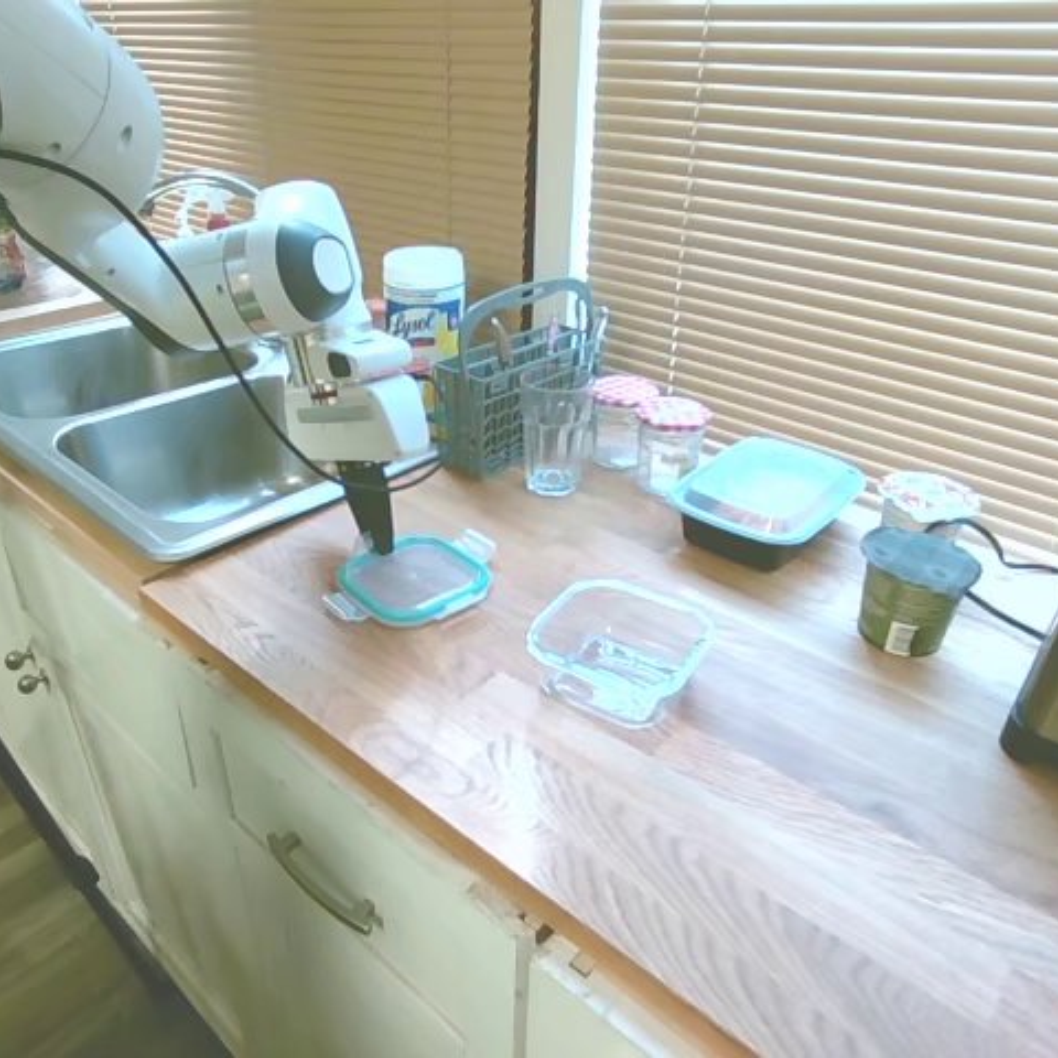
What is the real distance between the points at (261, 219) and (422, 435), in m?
0.221
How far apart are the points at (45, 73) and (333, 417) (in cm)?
42.7
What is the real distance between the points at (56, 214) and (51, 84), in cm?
9.4
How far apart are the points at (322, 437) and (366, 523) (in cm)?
9.6
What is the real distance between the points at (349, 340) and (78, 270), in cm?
23.5
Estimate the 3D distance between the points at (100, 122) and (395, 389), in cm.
33.9
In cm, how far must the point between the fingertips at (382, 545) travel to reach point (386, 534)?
1.6
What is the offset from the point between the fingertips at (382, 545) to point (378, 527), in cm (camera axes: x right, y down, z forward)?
-0.2, -1.8, -2.0
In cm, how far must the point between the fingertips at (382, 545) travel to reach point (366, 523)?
2.9
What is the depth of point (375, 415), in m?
0.770
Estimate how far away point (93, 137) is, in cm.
46.2
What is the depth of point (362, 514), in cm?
86.3
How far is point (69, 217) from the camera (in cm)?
51.1
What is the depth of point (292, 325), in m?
0.706
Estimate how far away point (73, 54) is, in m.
0.436
